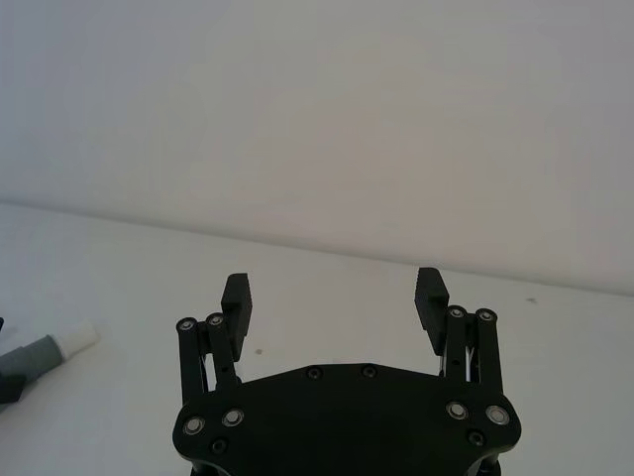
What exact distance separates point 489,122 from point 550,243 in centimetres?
15.6

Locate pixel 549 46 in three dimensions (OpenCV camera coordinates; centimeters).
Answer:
(21.1, -17.6, 35.3)

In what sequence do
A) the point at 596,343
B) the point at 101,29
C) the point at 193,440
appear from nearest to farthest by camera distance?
1. the point at 193,440
2. the point at 596,343
3. the point at 101,29

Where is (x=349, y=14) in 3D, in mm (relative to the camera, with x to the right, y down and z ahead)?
(29, -218, 377)

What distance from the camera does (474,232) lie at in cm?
44.8

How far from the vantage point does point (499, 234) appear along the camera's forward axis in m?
0.44

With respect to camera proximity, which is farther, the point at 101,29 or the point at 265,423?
the point at 101,29

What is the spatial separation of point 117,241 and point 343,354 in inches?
11.94

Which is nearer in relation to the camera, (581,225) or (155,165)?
(581,225)

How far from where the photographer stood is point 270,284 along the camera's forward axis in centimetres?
40.2

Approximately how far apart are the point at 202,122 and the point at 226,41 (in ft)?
0.32

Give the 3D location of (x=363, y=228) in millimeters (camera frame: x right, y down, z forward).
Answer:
(54, -12, 477)

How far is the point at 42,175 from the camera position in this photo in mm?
564

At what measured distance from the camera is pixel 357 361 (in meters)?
0.32

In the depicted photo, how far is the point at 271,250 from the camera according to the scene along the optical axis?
459mm

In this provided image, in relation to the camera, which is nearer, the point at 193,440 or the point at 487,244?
the point at 193,440

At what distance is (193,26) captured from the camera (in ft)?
1.37

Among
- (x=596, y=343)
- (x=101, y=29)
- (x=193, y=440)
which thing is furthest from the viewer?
(x=101, y=29)

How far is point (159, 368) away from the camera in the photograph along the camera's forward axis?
1.012 feet

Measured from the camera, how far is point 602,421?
28.6 cm

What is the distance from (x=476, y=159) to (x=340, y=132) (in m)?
0.15

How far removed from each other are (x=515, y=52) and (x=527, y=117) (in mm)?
63

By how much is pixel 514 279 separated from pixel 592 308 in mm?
83
